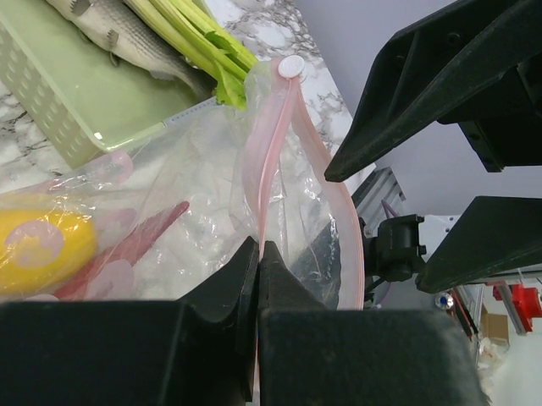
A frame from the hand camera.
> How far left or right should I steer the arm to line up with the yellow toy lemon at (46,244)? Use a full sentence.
Measured sideways from the fingers, the position of the yellow toy lemon at (46,244) is 6.3 inches left.
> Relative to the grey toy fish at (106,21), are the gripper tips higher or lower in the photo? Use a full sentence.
In the photo, the gripper tips appear lower than the grey toy fish at (106,21).
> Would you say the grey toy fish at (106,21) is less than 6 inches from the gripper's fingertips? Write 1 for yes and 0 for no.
0
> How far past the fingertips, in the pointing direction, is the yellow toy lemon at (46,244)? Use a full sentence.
The gripper's remaining advance to be level with the yellow toy lemon at (46,244) is 2.1 inches.
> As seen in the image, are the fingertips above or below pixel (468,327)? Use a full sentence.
The fingertips appear above pixel (468,327) in the image.
